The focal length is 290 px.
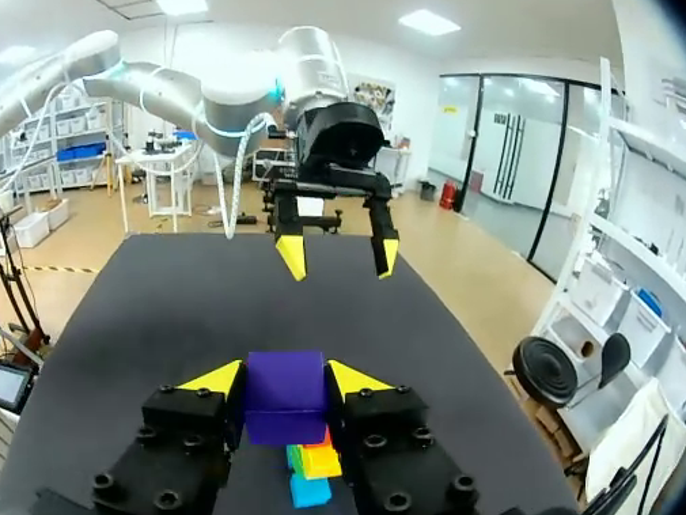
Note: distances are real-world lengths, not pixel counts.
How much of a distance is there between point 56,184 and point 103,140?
1028 mm

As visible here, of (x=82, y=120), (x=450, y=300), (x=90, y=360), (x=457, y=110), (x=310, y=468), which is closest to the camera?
(x=310, y=468)

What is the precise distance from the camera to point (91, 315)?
0.318 m

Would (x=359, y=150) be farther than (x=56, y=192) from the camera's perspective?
No

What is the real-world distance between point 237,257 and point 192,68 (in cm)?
403.7

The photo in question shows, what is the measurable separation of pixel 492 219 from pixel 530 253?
2.979 feet

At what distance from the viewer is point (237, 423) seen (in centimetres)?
7.9

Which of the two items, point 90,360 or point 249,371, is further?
point 90,360

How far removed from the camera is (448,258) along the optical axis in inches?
107.65

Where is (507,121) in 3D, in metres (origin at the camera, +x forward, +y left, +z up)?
(3.237, -2.399, 1.867)

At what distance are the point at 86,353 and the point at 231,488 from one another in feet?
0.891

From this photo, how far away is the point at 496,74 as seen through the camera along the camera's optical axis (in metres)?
3.138

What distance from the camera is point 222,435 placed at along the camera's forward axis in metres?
0.062

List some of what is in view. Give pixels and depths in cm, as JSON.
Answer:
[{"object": "purple cube", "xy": [285, 396], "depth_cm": 8.7}]

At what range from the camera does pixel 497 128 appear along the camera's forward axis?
343.4cm

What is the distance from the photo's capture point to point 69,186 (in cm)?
279.4

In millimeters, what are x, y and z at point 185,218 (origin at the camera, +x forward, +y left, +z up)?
(2612, 1601, 416)

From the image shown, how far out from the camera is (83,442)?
0.158 metres
